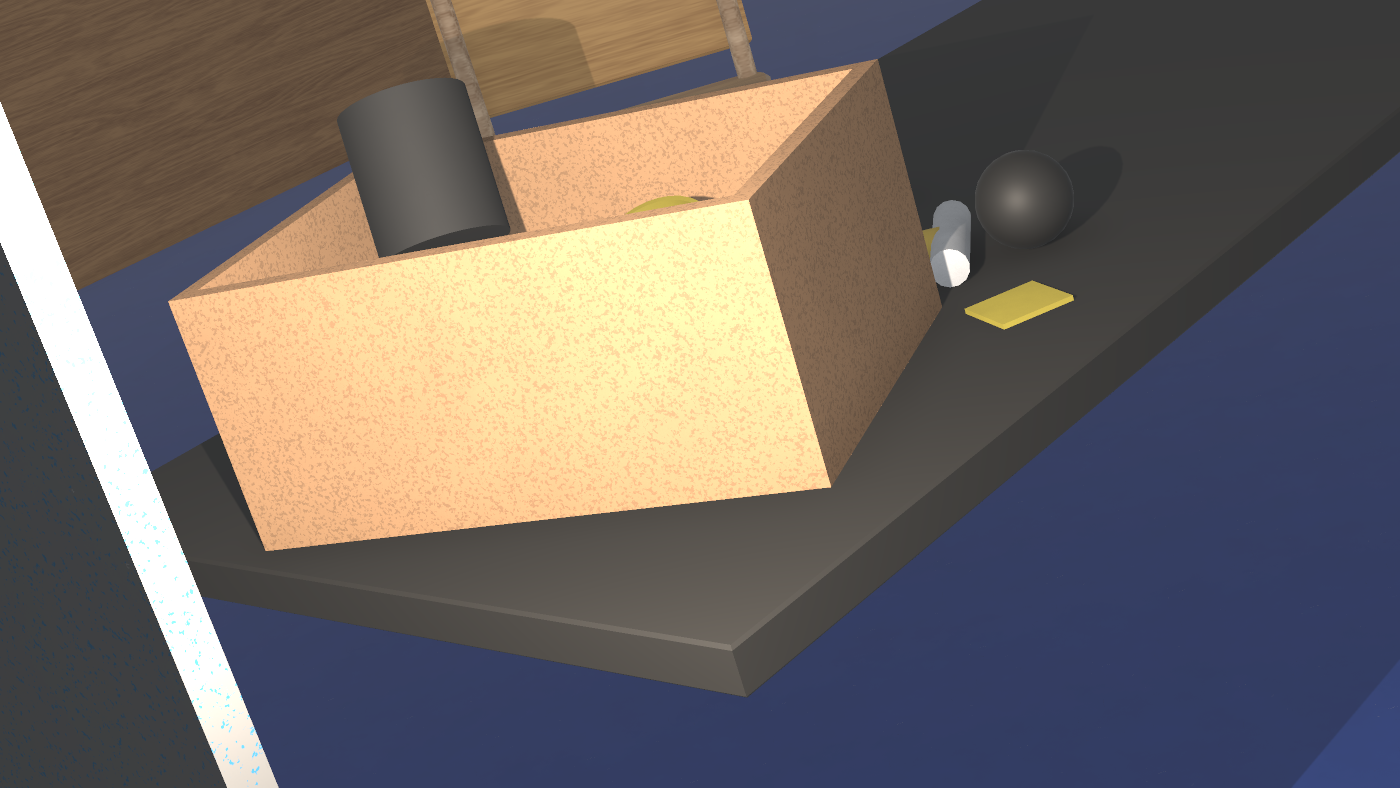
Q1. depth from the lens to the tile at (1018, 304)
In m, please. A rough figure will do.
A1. Maybe 1.4 m.

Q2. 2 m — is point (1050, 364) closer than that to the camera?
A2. yes

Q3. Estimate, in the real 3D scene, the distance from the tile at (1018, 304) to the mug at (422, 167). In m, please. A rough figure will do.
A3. Around 0.4 m, point to point.

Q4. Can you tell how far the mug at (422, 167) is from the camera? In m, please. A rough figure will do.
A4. Around 1.3 m.

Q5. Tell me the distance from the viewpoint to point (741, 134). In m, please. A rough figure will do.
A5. That's 1.4 m.

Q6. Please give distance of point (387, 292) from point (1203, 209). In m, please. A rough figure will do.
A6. It comes to 0.6 m.

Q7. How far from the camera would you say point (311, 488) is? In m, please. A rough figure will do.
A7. 1.3 m, roughly.

